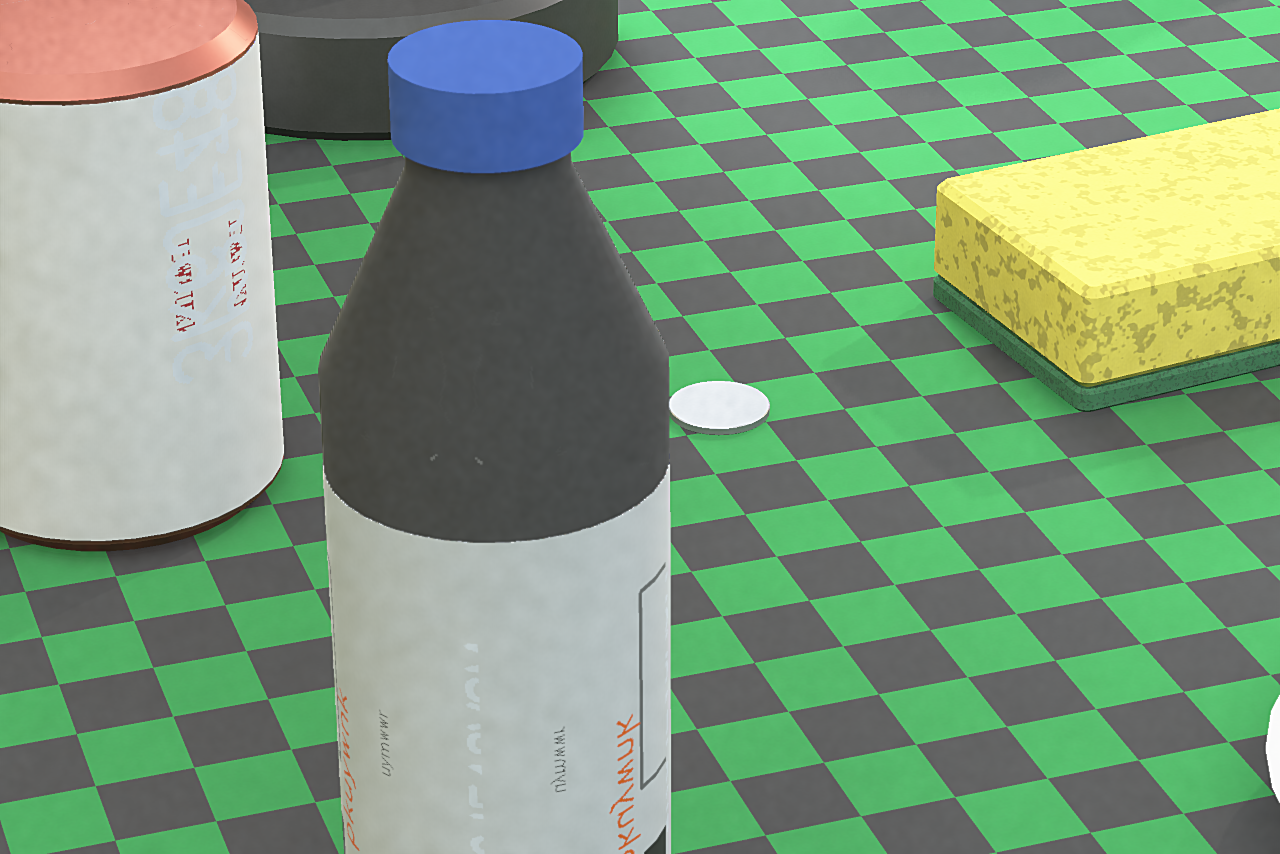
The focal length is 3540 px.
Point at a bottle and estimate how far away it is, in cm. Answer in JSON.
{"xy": [497, 481], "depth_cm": 54.7}
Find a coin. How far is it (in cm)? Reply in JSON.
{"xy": [719, 408], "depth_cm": 80.9}
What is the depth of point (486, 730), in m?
0.57
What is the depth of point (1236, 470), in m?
0.79
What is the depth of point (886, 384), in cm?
82.4
